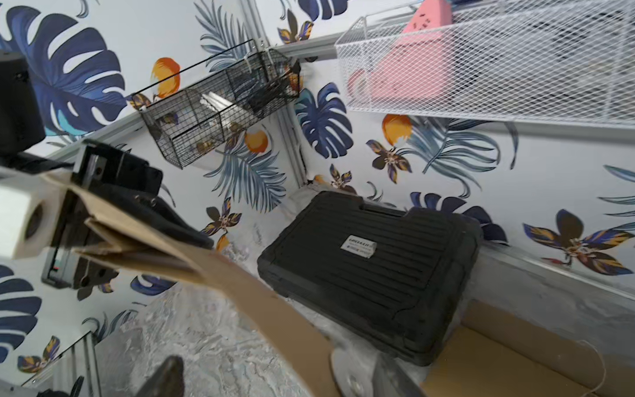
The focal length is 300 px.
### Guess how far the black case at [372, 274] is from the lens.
Approximately 53.7 cm.

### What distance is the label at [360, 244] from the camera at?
Approximately 60.0 cm.

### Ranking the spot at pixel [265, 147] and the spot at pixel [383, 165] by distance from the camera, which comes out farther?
The spot at pixel [265, 147].

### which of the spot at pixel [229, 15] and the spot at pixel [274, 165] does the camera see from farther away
The spot at pixel [274, 165].

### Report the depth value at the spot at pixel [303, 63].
Approximately 76.5 cm.

